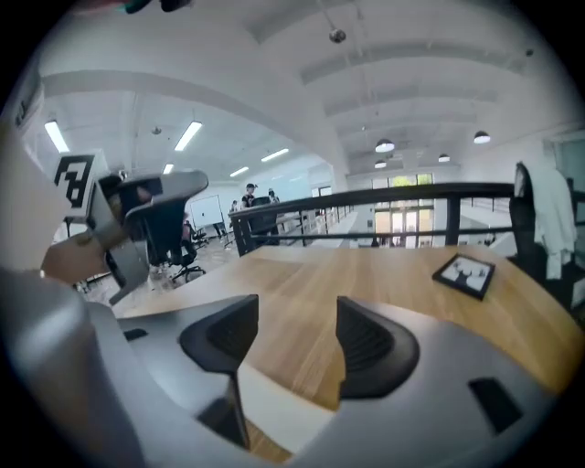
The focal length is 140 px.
Relative to the camera, the spot at (184,164) sits at a depth of 451 centimetres.
Looking at the spot at (338,129) and the spot at (294,131), what sits nearer the lens is the spot at (294,131).
Comparing how far the spot at (317,309) and the spot at (211,177) are from the camera, the nearer is the spot at (317,309).
When the spot at (258,353) and the spot at (209,124) are compared by camera distance, the farther is the spot at (209,124).
The distance of the spot at (184,164) from the spot at (294,131) is about 540 centimetres.
